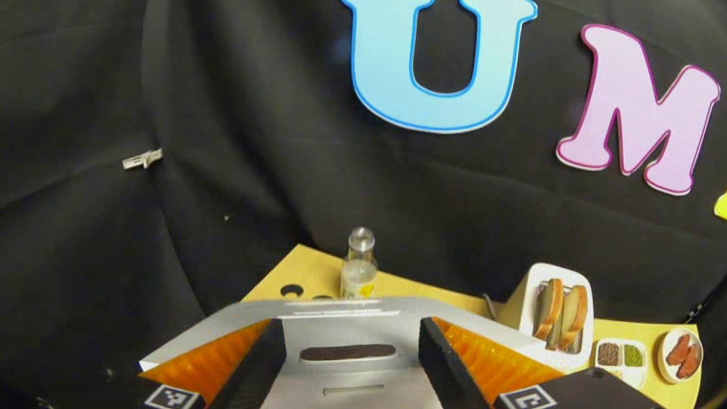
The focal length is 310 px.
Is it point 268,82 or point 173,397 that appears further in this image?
point 268,82

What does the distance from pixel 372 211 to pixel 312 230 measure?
0.499 feet

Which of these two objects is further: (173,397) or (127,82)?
(127,82)

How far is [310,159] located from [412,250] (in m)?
0.290

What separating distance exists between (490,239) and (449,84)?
0.333 metres

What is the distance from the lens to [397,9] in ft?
1.278

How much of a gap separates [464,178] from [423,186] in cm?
7.5

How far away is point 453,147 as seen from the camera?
1.622ft

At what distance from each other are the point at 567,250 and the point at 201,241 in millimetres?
893

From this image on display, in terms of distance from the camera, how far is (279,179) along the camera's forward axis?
0.621 m

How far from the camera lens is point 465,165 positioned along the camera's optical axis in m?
0.503

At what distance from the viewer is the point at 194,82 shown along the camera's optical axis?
54.6cm

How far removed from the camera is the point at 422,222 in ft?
1.905

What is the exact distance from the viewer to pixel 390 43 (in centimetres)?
42.6

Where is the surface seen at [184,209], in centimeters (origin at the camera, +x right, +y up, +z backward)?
(-47.0, -1.8, -70.8)

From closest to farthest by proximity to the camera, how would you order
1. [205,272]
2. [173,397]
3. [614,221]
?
[173,397]
[614,221]
[205,272]

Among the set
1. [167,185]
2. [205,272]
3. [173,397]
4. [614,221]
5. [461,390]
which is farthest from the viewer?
[205,272]

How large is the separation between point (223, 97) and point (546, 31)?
620mm

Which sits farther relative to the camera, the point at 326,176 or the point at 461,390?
the point at 326,176

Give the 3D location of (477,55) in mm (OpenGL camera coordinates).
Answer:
(180, 260, -399)

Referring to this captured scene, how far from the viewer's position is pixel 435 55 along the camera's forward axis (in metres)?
0.418

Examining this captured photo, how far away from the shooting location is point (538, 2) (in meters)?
0.312

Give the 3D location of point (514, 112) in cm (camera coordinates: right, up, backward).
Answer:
(24.5, 16.5, -43.0)
